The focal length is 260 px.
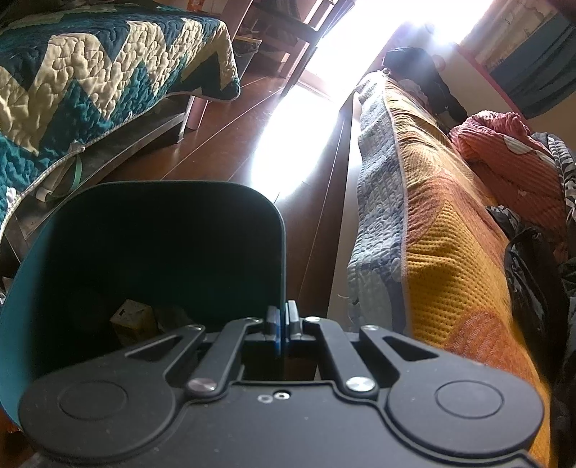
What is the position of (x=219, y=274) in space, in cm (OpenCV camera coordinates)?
(-5.4, 2.6, 22.8)

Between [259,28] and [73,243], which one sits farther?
[259,28]

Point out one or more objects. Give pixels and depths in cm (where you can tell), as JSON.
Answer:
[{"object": "teal zigzag quilt bed", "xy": [90, 83], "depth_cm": 23.2}, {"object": "yellow carton", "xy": [133, 320]}, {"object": "orange-covered bed", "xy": [450, 234], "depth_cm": 22.4}, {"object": "teal bin", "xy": [151, 223], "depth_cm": 20.5}]

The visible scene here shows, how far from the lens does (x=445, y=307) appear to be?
0.602 feet

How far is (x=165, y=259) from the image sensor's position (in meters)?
0.23

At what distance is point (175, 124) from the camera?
616mm

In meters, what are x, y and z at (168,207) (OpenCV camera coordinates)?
(-0.089, -0.029, 0.197)

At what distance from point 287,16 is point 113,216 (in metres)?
1.44

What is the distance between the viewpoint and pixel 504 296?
0.606 feet

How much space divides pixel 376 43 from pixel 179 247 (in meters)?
1.72

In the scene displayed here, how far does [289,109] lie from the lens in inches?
46.82

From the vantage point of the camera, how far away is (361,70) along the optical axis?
4.437 feet

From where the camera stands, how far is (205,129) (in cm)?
79.7

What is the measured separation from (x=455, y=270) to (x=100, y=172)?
55.3 cm

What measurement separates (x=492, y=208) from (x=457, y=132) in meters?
0.37

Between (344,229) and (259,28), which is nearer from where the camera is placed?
(344,229)

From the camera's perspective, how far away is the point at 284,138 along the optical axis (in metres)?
0.98

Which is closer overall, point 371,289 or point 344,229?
point 371,289
